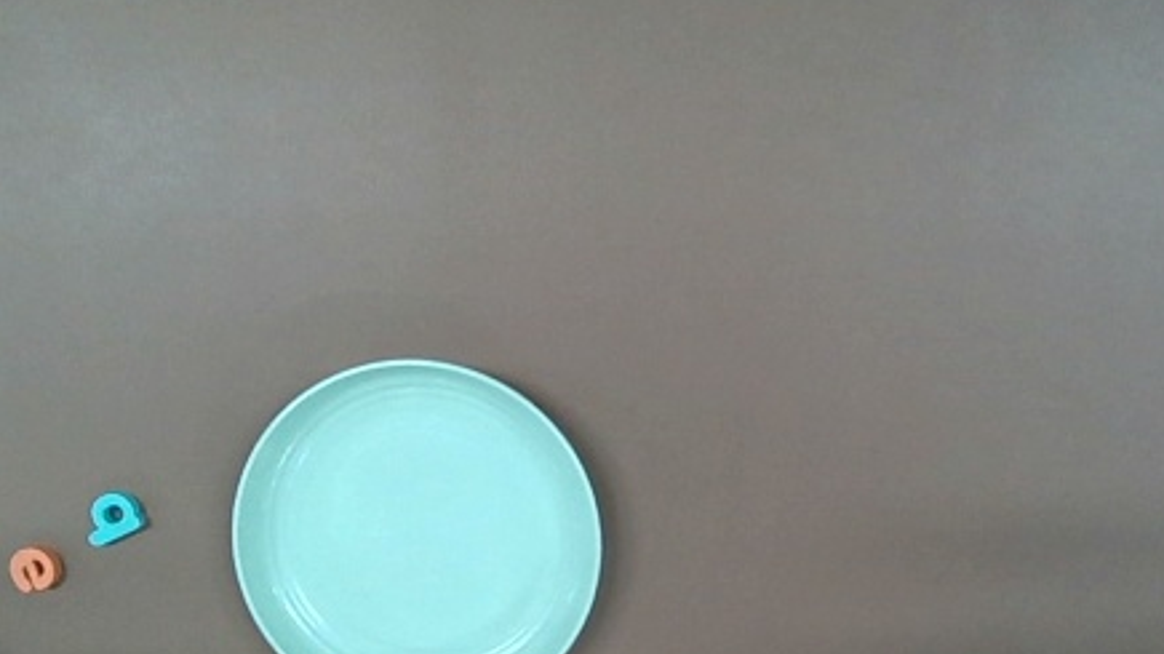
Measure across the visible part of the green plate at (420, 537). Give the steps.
Real span: about 20.0 cm
Edge pixels: (233, 540), (604, 540)
Apparent span = 604 - 233 = 371 px
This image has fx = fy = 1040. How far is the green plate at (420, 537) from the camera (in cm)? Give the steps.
Distance from the camera = focal length * real span / apparent span = 1040 * 20.0 / 371 = 56.1 cm
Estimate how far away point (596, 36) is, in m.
0.527
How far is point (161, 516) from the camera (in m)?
0.582
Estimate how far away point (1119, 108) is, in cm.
52.7
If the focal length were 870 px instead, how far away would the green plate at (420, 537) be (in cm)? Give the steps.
Distance from the camera = focal length * real span / apparent span = 870 * 20.0 / 371 = 46.9 cm
